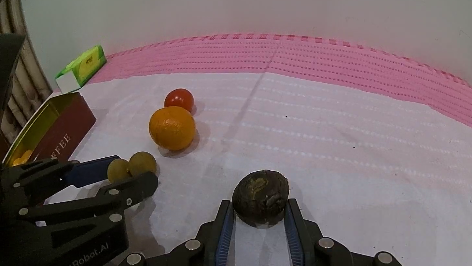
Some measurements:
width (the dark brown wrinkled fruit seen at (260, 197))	3.1 centimetres
